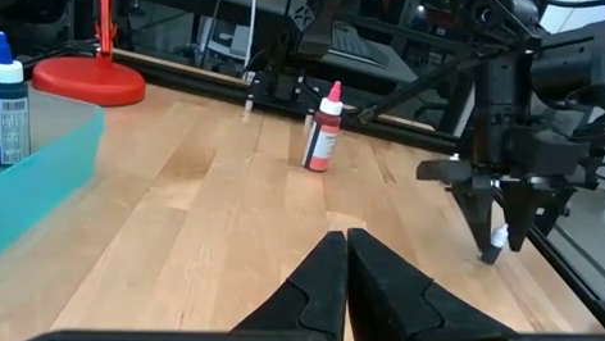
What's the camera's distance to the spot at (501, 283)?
42.3 centimeters, roughly.
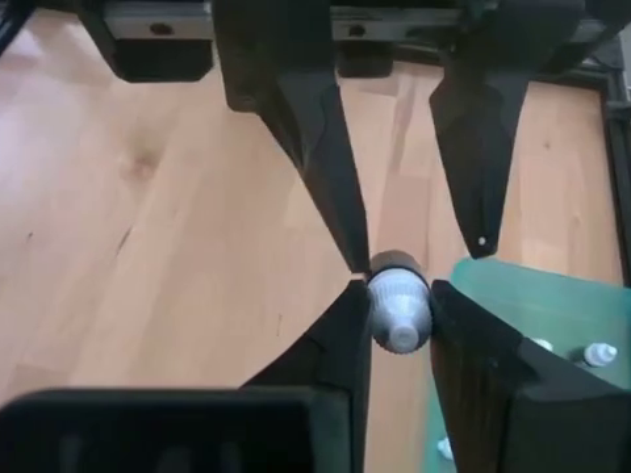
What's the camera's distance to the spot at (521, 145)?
45.7 centimeters, roughly.
